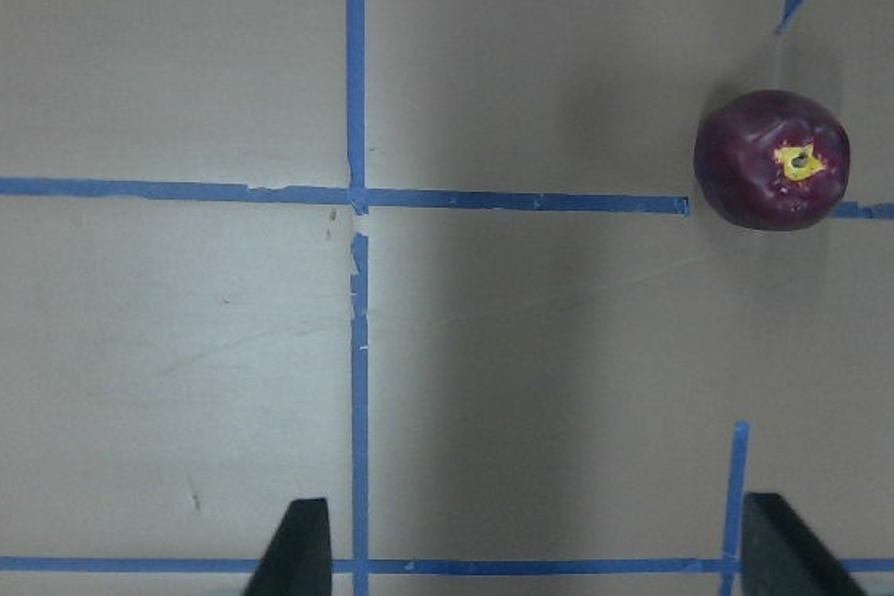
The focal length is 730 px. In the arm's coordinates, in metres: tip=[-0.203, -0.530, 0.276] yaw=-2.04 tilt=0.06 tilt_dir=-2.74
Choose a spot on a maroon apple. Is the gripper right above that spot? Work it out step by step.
Maroon apple: pixel (772, 154)
Going straight down, the gripper lands at: (479, 280)
Gap right in the picture ≈ 0.141 m
Gap up in the picture ≈ 0.071 m
Picture right, in the arm's axes = (cos(yaw), sin(yaw)) = (cos(-2.04), sin(-2.04)) = (-0.452, -0.892)
Picture up, in the arm's axes = (-sin(yaw), cos(yaw)) = (0.892, -0.452)
Move = gap right × picture right + gap up × picture up = 0.141 × (-0.452, -0.892) + 0.071 × (0.892, -0.452) = (0.000, -0.158) m
Goal = tip + move = (-0.203, -0.530) + (0.000, -0.158) = (-0.203, -0.688) m
Distance to move = √(0.000² + (-0.158)²) = 0.158 m
Lined up (within 0.02 m)? 0.158 ≥ 0.02, so no
